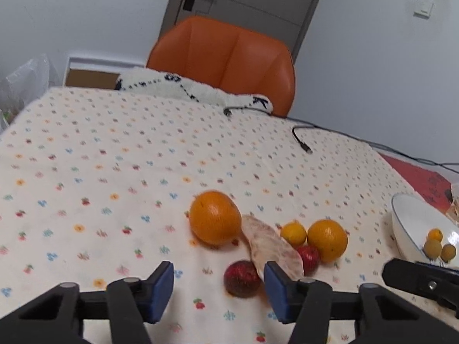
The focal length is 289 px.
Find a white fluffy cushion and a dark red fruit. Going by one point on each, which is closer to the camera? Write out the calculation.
White fluffy cushion: pixel (192, 89), depth ≈ 80.2 cm
Dark red fruit: pixel (242, 279), depth ≈ 18.7 cm
Compare the depths: 18.7 < 80.2
Closer to the camera: dark red fruit
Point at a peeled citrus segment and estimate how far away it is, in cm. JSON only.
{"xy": [272, 247], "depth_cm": 20.7}
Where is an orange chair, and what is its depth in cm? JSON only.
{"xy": [223, 57], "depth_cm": 87.3}
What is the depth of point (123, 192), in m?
0.243
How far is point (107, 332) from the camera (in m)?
0.142
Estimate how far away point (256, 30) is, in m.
1.529
